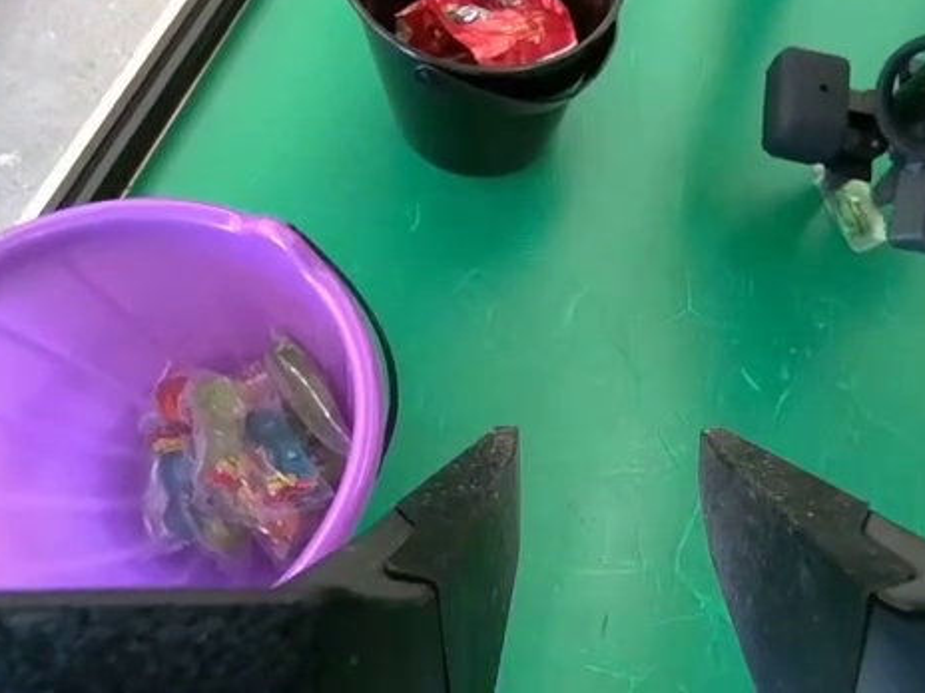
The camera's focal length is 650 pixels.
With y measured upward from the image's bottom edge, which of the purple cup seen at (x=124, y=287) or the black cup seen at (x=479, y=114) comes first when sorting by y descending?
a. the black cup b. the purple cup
a
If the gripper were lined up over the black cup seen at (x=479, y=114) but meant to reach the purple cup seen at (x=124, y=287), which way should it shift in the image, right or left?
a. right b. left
b
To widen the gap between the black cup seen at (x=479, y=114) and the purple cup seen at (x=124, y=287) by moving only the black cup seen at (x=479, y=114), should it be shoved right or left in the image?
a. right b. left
a
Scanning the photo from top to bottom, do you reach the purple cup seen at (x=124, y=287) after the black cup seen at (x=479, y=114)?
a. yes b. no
a
